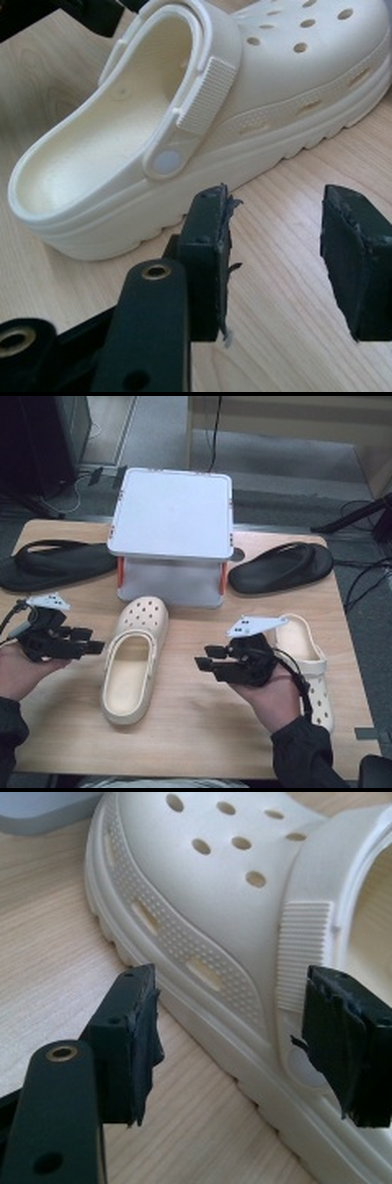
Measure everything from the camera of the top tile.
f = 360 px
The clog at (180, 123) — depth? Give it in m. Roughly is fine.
0.17 m.

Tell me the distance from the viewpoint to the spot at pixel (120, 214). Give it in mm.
207 mm.

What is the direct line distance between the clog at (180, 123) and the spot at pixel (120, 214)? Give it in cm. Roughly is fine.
7 cm.

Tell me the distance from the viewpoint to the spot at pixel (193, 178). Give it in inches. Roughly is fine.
8 in.

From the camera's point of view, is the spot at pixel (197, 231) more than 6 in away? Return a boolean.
False

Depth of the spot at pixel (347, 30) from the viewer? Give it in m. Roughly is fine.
0.19 m.

